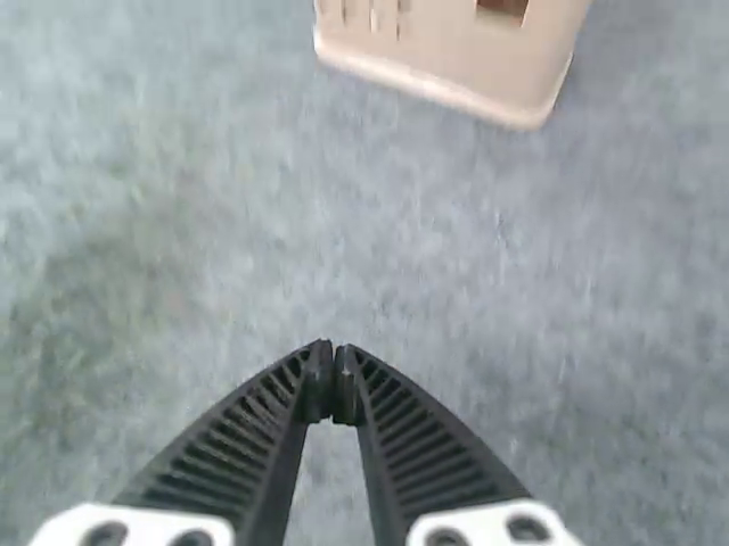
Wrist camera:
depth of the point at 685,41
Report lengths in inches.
Depth: 11.6 in.
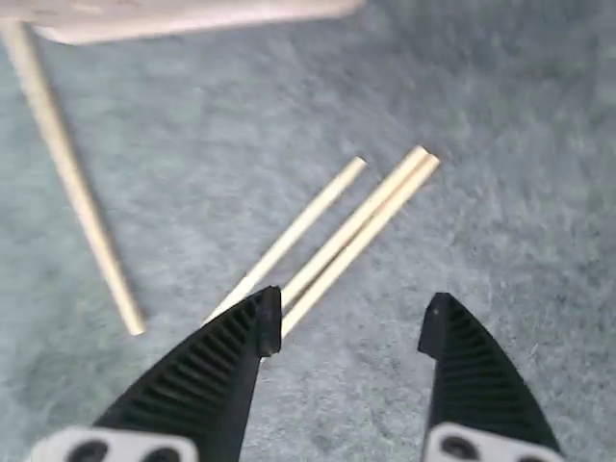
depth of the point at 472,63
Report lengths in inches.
Depth: 6.8 in.
